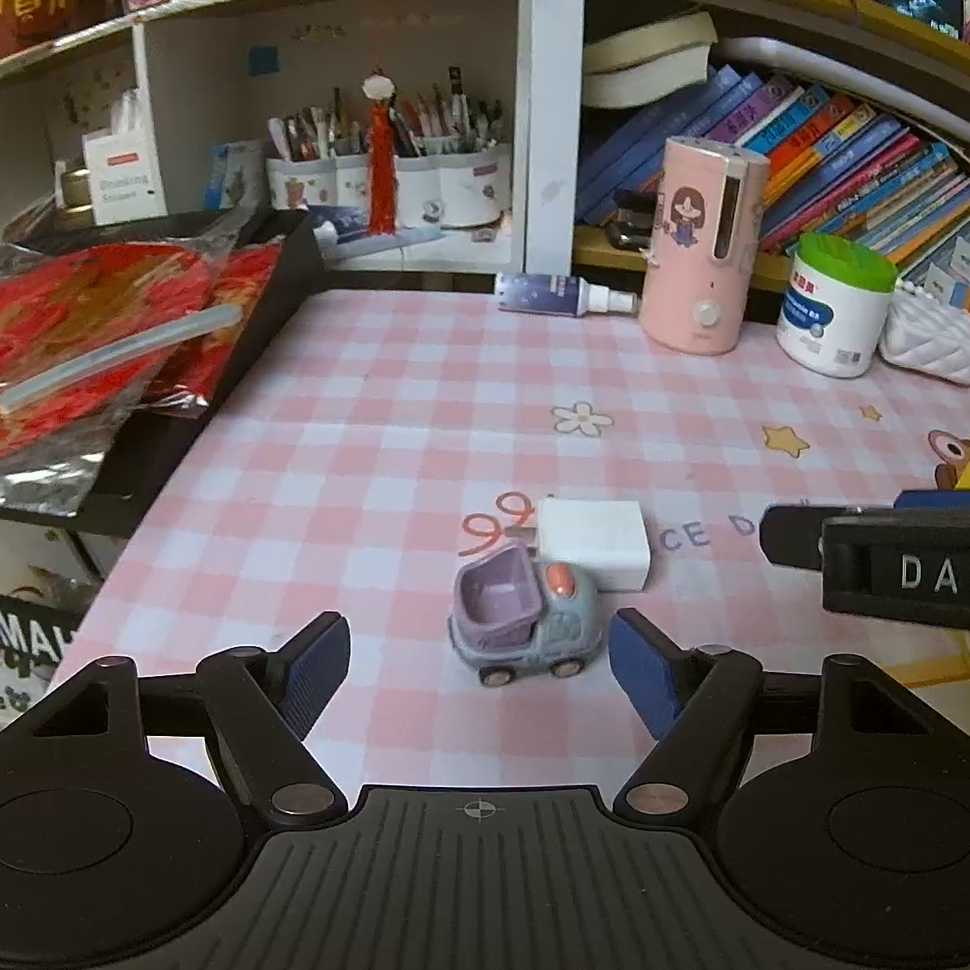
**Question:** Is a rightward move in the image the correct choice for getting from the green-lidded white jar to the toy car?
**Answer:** no

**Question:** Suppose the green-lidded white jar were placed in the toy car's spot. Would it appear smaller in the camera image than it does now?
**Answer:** no

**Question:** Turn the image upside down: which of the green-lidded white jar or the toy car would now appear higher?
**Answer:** the toy car

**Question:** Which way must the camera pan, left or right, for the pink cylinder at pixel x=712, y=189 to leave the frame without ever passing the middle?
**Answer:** left

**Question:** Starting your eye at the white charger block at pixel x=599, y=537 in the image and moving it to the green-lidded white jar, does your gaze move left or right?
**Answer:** right

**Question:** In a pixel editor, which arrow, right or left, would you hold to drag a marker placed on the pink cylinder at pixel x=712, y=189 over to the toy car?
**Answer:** left

